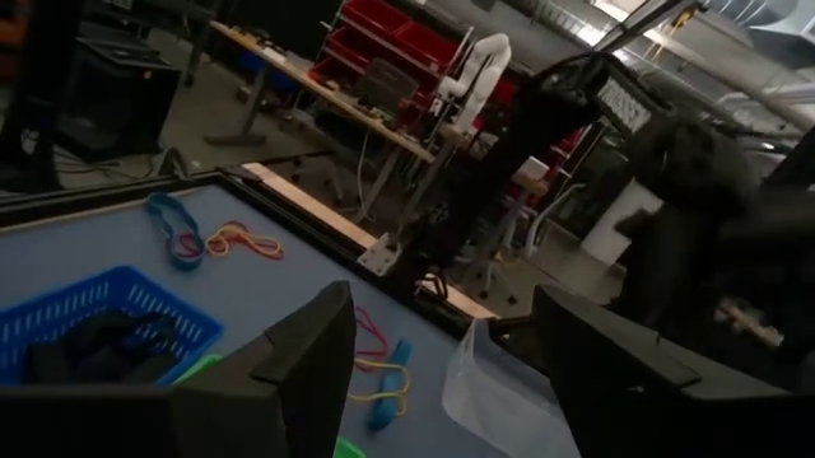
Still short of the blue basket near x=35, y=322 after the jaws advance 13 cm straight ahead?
Yes

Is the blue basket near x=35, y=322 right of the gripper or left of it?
Left

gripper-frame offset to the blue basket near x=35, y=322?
28.7 cm to the left / 10.9 cm down / 16.2 cm forward

